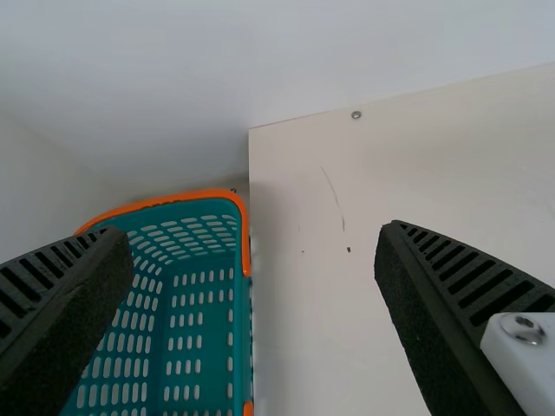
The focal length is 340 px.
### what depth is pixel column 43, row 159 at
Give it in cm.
54.7

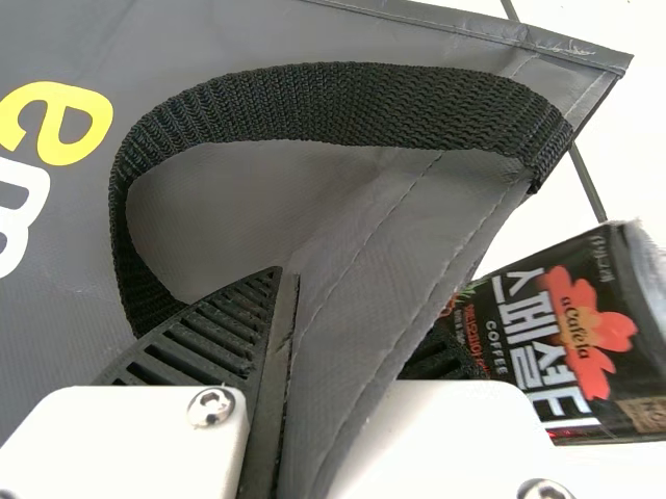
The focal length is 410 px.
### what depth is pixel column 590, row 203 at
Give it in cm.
46.9

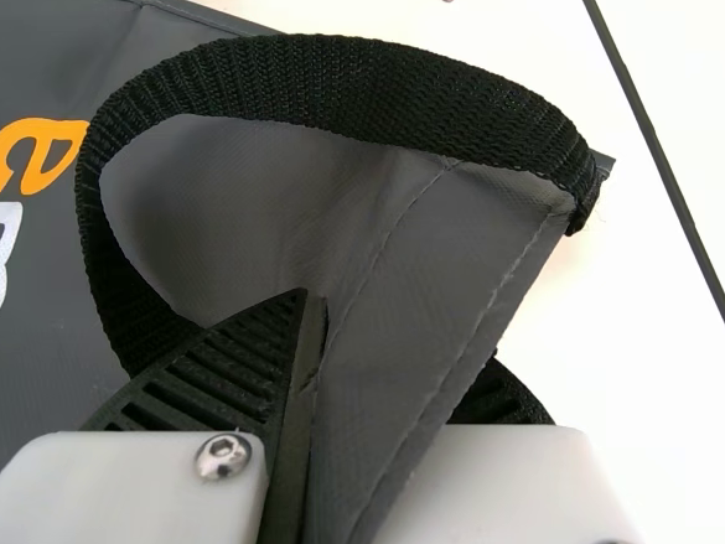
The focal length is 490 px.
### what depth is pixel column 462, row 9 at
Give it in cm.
43.7

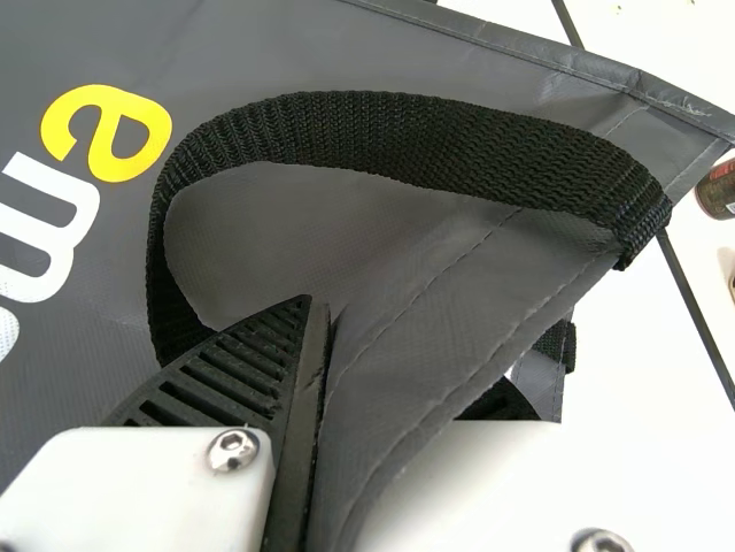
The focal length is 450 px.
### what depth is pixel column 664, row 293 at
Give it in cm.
45.4

